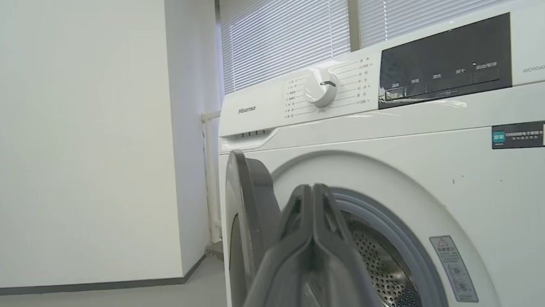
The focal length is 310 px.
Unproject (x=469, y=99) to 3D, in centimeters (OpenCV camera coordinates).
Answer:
(20.3, -5.5, 28.8)

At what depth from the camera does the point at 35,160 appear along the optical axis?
1.701 meters

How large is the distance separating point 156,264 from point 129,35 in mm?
1228

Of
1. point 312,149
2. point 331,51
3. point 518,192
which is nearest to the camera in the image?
point 518,192

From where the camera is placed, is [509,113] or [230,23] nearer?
[509,113]

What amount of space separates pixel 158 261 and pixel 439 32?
5.787ft

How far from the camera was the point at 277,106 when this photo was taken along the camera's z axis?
51.8 cm

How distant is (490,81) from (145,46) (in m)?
1.667

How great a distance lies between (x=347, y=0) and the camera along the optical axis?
127.8cm

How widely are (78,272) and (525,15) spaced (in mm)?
2076

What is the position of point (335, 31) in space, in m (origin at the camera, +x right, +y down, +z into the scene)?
(0.288, -0.550, 1.331)

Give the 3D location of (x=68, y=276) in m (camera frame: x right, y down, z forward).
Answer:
(-1.080, 0.656, 1.701)

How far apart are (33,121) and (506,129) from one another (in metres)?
2.075

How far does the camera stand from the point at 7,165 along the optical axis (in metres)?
1.700

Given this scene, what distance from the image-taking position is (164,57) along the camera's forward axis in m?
1.585

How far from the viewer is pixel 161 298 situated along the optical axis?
5.124 ft

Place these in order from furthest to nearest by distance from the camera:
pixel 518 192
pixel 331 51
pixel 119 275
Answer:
pixel 119 275 > pixel 331 51 > pixel 518 192

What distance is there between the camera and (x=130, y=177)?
172.6 cm

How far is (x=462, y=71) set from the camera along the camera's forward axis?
294 millimetres

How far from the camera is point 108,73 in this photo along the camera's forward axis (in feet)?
5.470

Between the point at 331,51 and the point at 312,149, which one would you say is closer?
the point at 312,149

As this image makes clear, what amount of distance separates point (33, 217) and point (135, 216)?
0.538 metres

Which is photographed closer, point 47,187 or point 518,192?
point 518,192
